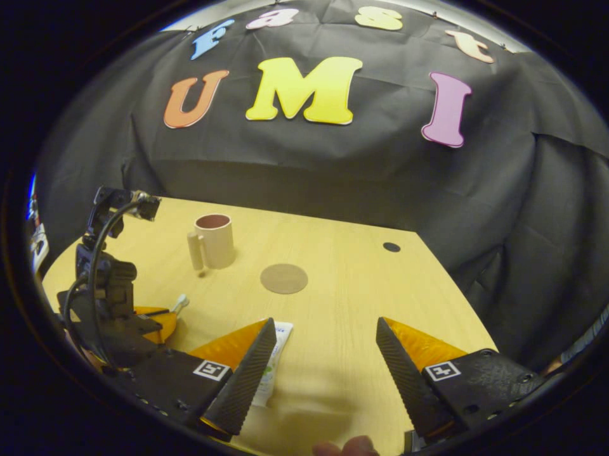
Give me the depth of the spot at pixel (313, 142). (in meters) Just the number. 0.551
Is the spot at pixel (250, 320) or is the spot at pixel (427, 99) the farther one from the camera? spot at pixel (427, 99)
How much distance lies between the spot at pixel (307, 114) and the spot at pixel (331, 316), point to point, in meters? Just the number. 0.598
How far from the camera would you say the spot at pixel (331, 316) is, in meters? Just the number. 0.297
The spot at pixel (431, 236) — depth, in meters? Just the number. 0.622
